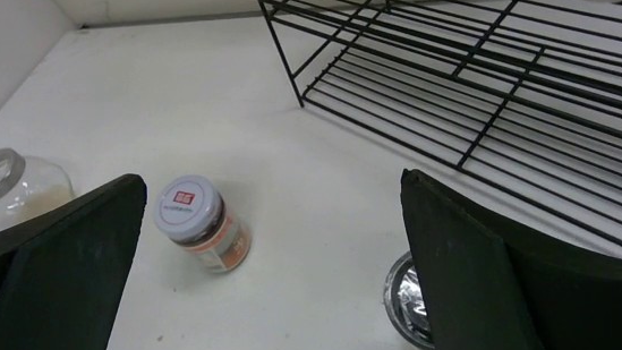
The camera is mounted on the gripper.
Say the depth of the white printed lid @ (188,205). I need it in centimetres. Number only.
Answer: 40.3
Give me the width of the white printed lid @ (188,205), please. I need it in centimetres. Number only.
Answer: 5.9
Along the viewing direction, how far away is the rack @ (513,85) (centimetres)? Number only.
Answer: 49.1
